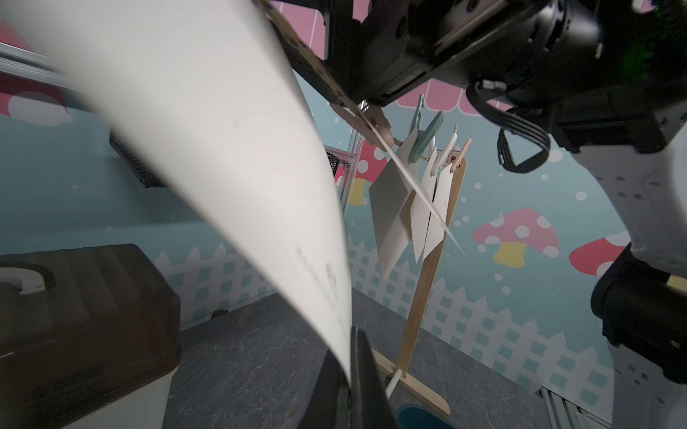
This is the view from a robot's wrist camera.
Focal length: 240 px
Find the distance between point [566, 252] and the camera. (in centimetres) 60.7cm
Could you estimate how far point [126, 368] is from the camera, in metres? 0.237m
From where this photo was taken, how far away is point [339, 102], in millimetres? 139mm
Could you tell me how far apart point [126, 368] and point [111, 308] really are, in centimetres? 5.8cm
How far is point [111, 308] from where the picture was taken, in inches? 9.1in
